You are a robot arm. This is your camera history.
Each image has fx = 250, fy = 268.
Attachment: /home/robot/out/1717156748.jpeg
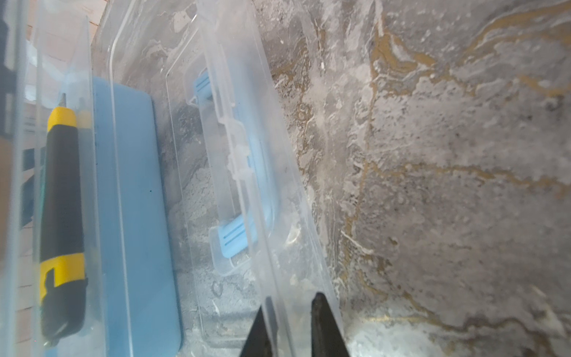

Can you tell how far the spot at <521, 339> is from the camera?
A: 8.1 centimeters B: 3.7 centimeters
A
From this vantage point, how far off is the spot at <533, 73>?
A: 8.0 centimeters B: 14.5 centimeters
A
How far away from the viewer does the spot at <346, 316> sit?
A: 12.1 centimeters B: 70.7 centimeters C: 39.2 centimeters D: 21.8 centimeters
A
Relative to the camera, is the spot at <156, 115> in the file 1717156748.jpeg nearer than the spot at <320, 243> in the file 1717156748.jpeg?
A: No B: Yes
A
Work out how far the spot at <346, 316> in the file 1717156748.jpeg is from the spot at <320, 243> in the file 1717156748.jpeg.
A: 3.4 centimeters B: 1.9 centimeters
A
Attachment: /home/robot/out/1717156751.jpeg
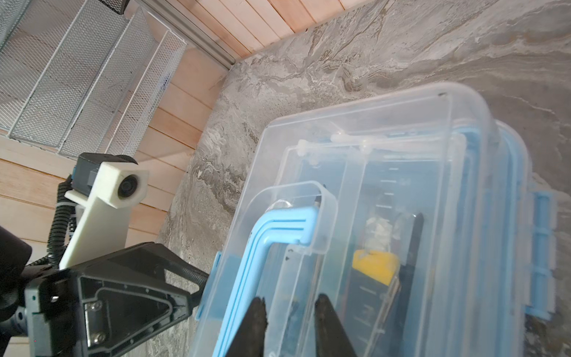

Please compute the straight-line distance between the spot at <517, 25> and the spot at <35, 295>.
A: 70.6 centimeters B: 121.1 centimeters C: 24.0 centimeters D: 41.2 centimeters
D
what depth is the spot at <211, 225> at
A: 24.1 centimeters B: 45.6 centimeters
B
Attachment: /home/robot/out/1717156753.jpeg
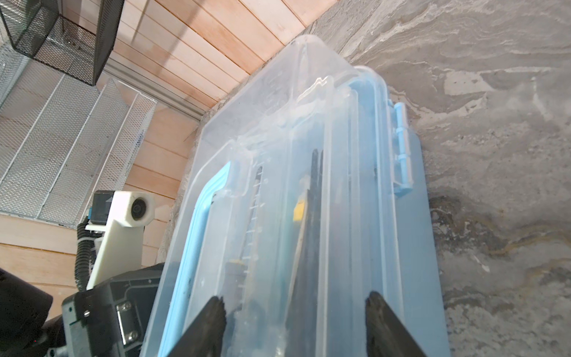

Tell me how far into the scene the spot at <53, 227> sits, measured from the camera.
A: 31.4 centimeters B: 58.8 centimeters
B
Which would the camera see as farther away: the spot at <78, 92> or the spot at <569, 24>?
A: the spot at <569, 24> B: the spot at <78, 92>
B
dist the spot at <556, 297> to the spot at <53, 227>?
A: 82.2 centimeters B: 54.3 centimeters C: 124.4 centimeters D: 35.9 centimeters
A
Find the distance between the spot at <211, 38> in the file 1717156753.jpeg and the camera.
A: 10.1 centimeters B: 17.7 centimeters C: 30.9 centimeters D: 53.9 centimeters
D
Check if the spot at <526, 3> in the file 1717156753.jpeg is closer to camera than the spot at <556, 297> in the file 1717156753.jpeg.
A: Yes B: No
B
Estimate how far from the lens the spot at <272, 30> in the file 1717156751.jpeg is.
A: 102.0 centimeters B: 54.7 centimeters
B
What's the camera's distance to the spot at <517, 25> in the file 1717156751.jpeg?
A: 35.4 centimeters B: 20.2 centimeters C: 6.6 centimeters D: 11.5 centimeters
B
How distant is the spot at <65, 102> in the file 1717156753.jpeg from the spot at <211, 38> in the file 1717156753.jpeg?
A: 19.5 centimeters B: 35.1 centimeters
B
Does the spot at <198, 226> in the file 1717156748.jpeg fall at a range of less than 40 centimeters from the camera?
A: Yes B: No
A
